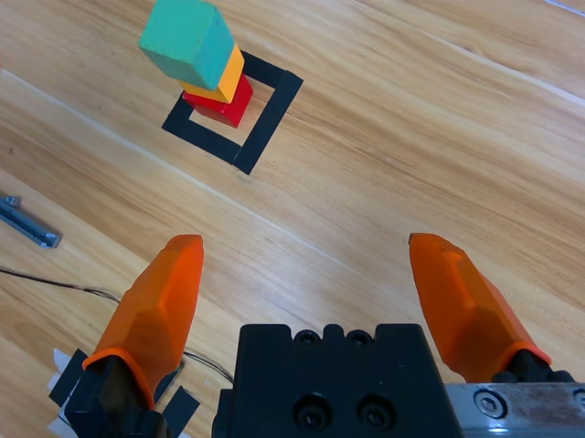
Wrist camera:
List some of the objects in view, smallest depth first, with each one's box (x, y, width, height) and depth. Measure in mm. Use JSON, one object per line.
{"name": "green cube", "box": [139, 0, 96, 90], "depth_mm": 219}
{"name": "yellow cube", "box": [179, 45, 65, 58], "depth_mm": 274}
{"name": "red cube", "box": [183, 73, 70, 55], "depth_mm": 311}
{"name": "black tape square", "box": [163, 386, 37, 51], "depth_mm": 328}
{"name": "black tape square", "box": [163, 51, 140, 123], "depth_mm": 333}
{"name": "black tape square", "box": [49, 349, 39, 58], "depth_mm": 345}
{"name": "gray metal bracket", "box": [0, 193, 61, 55], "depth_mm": 348}

